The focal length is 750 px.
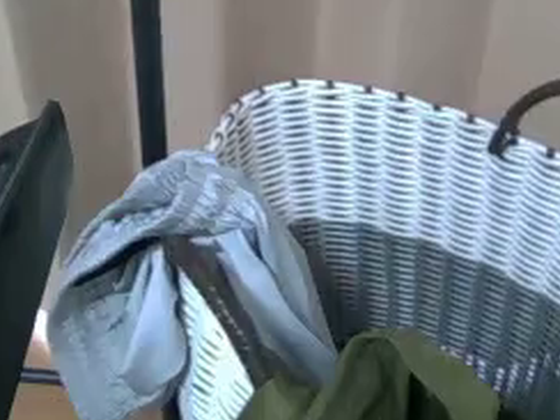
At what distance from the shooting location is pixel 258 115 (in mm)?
689

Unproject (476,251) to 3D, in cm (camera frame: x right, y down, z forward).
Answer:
(18.5, 3.8, 69.7)

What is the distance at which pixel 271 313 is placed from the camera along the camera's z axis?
418 mm

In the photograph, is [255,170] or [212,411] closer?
[212,411]

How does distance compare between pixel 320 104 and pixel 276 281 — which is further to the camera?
pixel 320 104

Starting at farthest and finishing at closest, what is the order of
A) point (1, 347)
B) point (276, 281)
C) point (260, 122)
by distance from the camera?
point (260, 122) > point (276, 281) > point (1, 347)

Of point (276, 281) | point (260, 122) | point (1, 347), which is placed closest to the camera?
point (1, 347)

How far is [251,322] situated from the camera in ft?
1.341

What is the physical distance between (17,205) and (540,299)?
604mm

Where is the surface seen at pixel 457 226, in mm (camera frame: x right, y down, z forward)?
(169, 14, 699)

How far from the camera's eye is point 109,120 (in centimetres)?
82.3

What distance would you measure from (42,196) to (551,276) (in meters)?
0.574

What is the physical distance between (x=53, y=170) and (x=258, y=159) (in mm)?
546

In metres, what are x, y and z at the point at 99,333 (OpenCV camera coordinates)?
(-0.117, 0.081, 0.492)

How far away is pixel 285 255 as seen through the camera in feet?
1.435

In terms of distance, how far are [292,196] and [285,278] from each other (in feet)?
1.058

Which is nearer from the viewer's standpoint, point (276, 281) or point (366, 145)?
point (276, 281)

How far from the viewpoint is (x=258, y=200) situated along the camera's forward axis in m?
0.428

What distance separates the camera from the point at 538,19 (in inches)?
27.27

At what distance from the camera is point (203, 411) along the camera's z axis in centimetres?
46.9

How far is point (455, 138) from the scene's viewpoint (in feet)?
2.151

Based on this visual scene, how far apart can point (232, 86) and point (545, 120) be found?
32.7 cm

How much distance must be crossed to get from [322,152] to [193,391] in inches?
12.82
